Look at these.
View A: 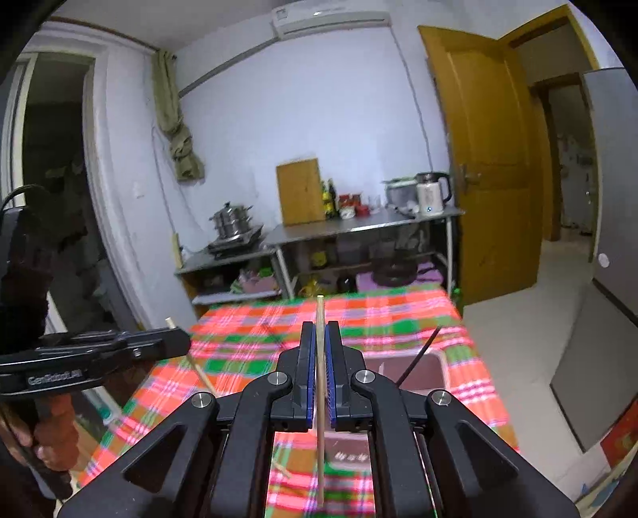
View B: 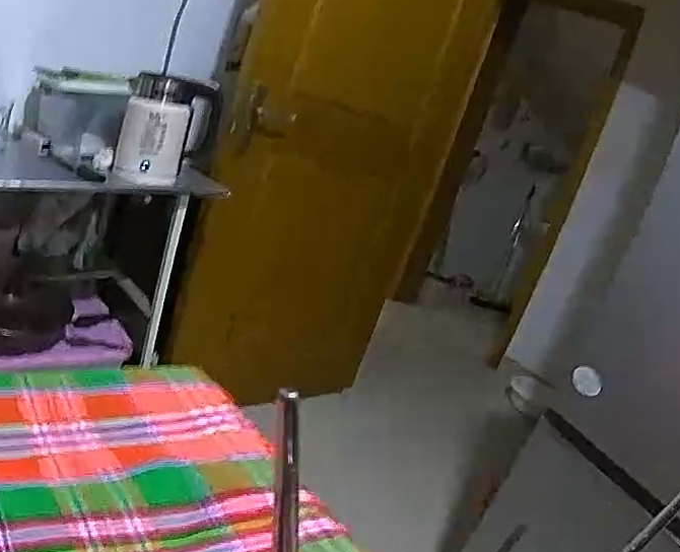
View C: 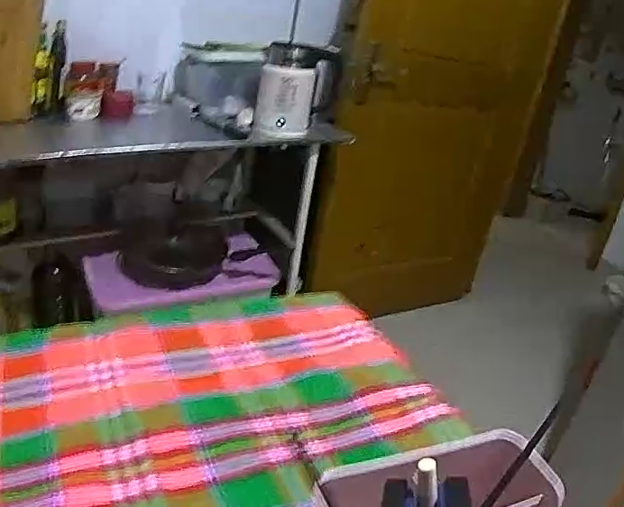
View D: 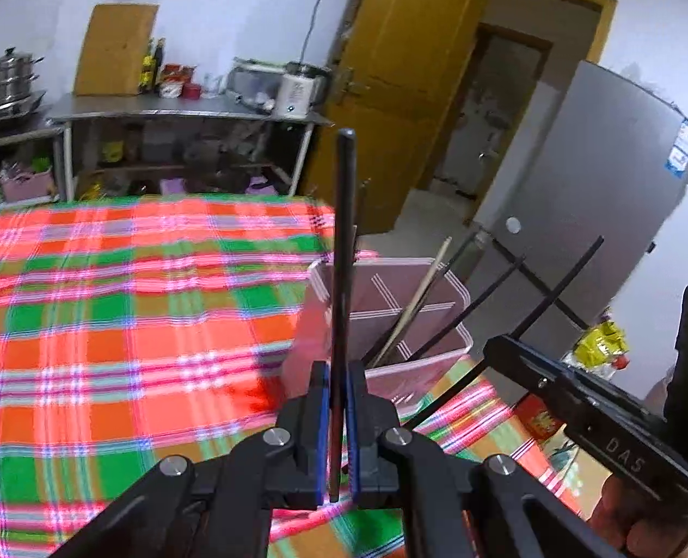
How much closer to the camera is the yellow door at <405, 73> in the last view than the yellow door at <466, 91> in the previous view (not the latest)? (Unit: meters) 0.261 m
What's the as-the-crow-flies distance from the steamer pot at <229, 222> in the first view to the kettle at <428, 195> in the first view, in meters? 1.193 m
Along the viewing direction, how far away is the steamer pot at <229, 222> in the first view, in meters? 1.469 m
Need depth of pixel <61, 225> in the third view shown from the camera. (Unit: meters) 1.497 m
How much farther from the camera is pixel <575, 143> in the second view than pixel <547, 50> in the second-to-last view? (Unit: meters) 1.711 m
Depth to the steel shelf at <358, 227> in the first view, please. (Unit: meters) 1.302 m
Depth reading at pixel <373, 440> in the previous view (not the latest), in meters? 0.501 m
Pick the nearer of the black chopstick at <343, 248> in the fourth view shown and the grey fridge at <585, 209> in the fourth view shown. the black chopstick
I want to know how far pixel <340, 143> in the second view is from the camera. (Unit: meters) 1.722 m
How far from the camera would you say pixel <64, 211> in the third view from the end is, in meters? 1.489 m
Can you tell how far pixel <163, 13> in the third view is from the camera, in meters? 1.512 m
